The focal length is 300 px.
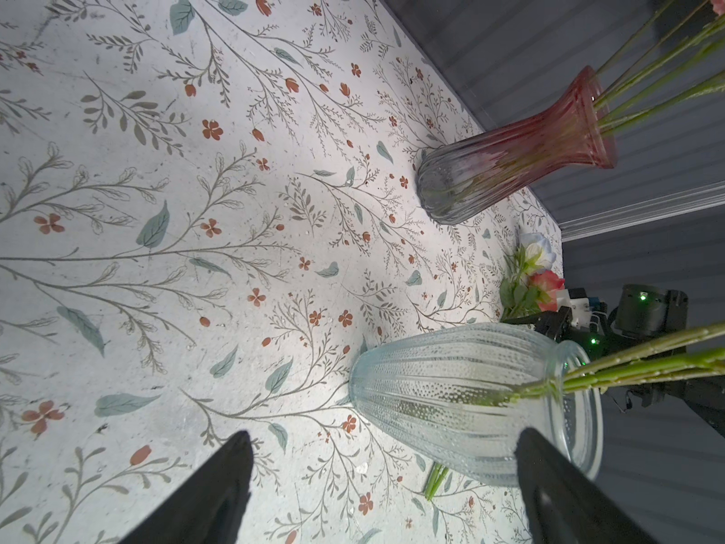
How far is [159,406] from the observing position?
0.704ft

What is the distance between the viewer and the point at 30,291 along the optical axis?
0.616 ft

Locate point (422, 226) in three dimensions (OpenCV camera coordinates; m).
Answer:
(0.086, -0.059, 0.426)

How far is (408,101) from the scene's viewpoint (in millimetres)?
451

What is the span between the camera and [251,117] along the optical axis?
290 mm

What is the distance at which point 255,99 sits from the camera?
295 millimetres

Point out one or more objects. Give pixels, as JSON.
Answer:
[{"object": "clear vase", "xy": [458, 405]}]

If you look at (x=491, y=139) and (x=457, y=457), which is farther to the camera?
(x=491, y=139)

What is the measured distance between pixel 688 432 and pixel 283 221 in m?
0.830

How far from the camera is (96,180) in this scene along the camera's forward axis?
214 mm

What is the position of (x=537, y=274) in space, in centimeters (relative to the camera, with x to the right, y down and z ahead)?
(33.6, 0.5, 56.0)

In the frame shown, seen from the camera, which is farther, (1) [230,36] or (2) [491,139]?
(2) [491,139]

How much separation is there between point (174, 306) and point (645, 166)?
35.22 inches

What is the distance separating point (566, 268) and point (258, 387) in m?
0.899

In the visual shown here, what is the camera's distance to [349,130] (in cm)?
36.5

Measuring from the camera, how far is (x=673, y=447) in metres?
0.559

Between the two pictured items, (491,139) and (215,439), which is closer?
(215,439)

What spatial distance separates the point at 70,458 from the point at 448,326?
0.380m
